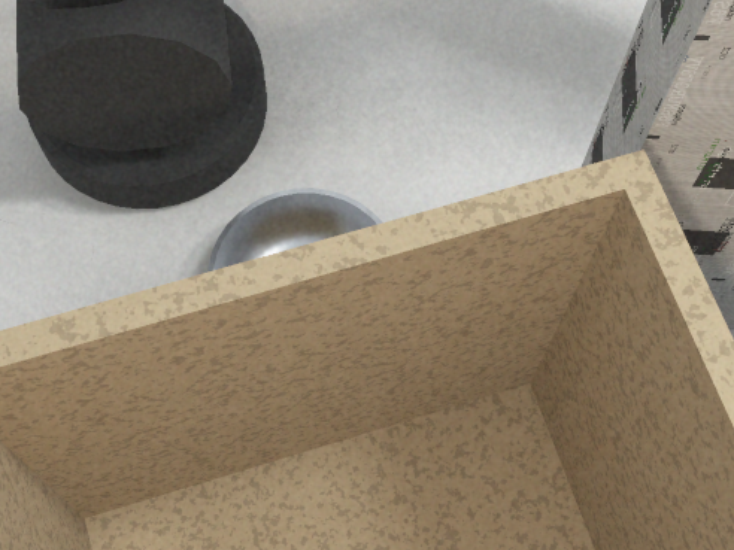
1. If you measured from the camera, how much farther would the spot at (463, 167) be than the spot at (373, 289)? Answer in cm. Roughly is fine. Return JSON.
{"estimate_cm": 24}
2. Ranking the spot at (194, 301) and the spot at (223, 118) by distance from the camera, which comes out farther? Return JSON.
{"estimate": "spot at (223, 118)"}
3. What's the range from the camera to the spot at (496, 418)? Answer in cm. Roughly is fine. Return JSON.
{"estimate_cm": 58}
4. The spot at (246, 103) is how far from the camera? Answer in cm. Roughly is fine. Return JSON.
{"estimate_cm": 62}
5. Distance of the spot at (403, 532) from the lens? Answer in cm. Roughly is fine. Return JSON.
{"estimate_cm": 56}
